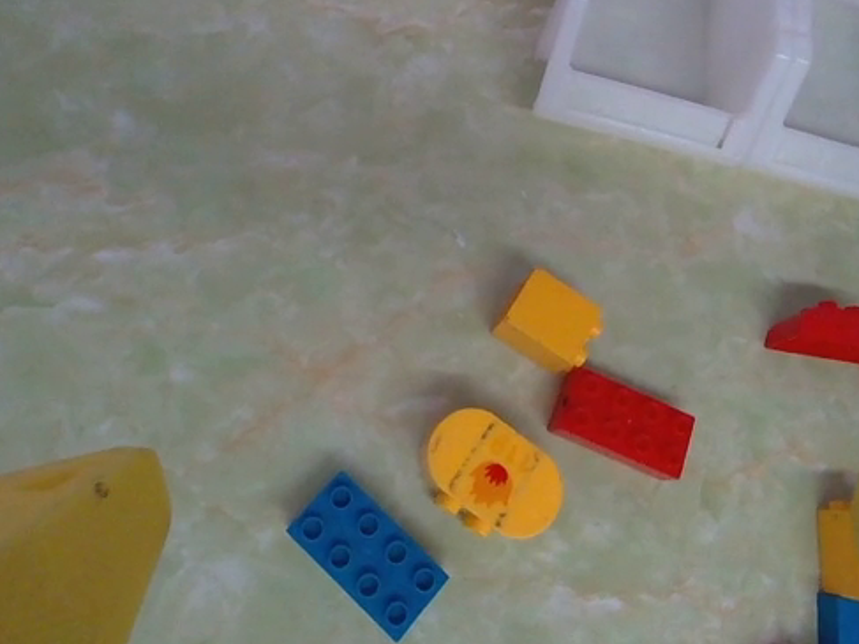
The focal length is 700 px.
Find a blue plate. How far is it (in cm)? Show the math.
Location: (366, 553)
Endpoints: (313, 500), (423, 609)
Span in the image = √((423 - 313)² + (609 - 500)²) = 155 px
Actual span ≈ 6.4 cm
Depth = focal length × actual span / span in the image = 700 × 6.4 / 155 = 28.9 cm
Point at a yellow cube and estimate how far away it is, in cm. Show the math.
Location: (547, 318)
Endpoints: (514, 298), (586, 346)
Span in the image = √((586 - 514)² + (346 - 298)²) = 87 px
Actual span ≈ 4.1 cm
Depth = focal length × actual span / span in the image = 700 × 4.1 / 87 = 33.0 cm
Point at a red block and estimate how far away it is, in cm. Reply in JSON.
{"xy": [621, 420], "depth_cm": 32.9}
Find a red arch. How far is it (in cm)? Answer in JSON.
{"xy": [836, 332], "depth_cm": 35.8}
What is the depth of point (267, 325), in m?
0.33
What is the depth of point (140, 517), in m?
0.09
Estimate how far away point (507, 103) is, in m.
0.40
